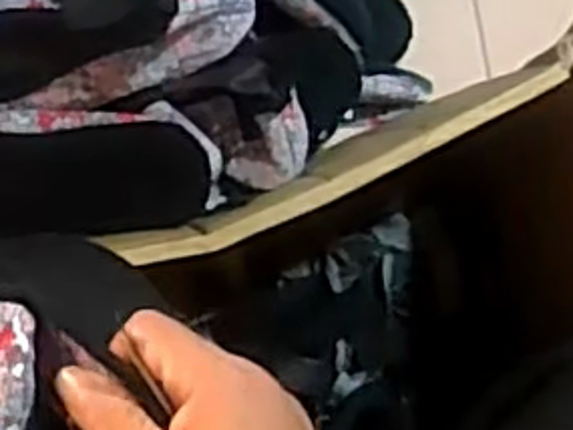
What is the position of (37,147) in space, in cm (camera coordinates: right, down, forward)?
(-15.0, -4.1, 69.3)

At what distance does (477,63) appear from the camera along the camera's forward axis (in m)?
1.057

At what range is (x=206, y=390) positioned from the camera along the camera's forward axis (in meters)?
0.414

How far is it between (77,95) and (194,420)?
1.129 feet

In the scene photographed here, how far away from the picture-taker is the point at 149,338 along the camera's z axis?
42.6 centimetres

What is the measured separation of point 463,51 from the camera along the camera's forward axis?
106.2cm

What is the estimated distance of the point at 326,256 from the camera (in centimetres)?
86.8

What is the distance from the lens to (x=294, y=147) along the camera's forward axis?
729mm

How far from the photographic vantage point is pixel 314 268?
0.873 metres

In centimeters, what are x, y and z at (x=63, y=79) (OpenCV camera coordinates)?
(-13.6, -8.3, 70.4)

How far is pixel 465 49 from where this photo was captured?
41.80 inches

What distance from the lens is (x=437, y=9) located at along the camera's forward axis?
1.074 meters

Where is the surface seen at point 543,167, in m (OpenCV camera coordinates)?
(0.162, -0.030, 0.784)
